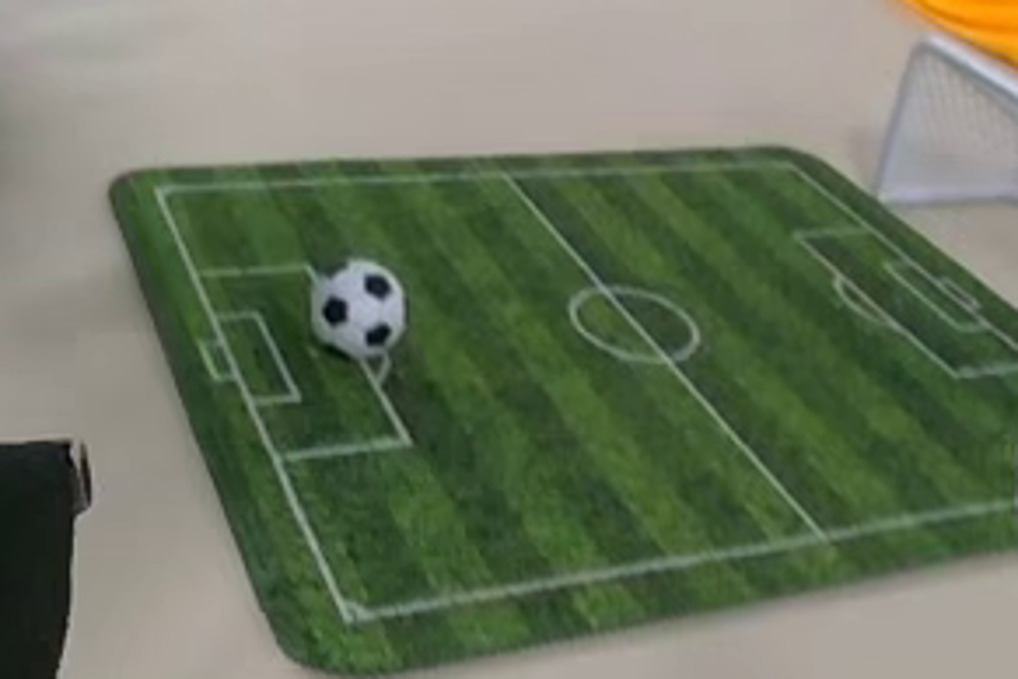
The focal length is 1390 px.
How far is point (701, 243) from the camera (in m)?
0.412
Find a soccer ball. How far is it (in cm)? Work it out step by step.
Position in the image: (358, 316)
Edge pixels: (358, 260), (358, 358)
Size in pixels = 358 - 260 = 98 px
Actual size ~ 2.4 cm
Distance = focal length * actual size / size in pixels = 1390 * 2.4 / 98 = 34.0 cm
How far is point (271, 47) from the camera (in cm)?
49.8
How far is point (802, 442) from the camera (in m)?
0.330
